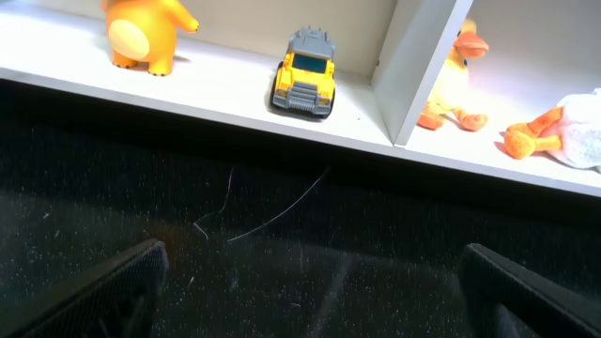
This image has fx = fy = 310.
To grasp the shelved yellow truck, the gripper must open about 5.4 centimetres.
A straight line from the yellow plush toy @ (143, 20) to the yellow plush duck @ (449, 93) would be 32.9 centimetres long.
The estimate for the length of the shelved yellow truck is 8.2 centimetres.
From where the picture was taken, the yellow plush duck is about 34.4 centimetres away.
